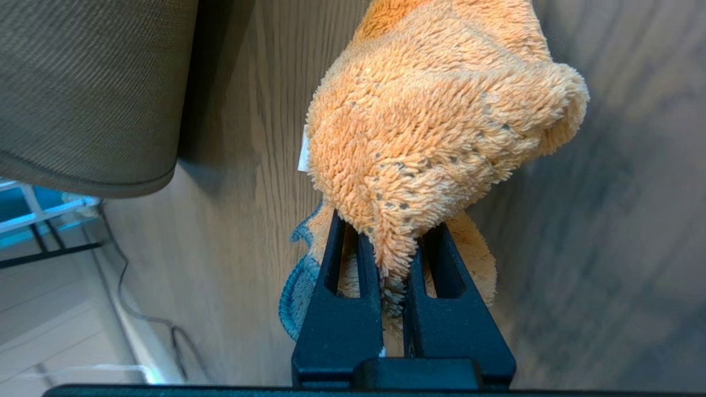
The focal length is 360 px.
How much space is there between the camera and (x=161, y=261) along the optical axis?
859 millimetres

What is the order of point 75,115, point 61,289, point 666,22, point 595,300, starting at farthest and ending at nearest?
point 61,289 > point 75,115 > point 595,300 > point 666,22

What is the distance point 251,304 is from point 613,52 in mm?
505

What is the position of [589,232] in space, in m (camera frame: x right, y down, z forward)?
(0.118, 0.016, 0.178)

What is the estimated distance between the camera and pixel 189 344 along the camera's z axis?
948 millimetres

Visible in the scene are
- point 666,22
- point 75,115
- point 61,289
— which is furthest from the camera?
point 61,289

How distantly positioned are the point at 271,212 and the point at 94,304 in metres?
2.31

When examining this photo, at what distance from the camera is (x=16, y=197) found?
106.6 cm

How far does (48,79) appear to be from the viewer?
0.807 ft

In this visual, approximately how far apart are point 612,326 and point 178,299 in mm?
894

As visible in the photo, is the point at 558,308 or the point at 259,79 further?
the point at 259,79

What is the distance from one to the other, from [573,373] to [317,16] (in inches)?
11.12

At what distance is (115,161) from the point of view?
332 millimetres

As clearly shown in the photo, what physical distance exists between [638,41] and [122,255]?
1.55 m

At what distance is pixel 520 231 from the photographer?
0.20m

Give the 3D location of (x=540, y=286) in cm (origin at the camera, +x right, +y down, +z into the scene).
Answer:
(10.8, 5.1, 20.6)

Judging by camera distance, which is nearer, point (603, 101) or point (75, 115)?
point (603, 101)

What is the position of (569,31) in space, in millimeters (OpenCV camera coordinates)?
(95, -75, 157)

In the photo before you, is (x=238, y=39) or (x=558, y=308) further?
(x=238, y=39)

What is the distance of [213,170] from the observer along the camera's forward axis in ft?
1.49

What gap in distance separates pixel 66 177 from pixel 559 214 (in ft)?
1.28

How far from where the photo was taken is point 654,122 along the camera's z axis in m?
0.15

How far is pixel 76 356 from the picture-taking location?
2.16 m
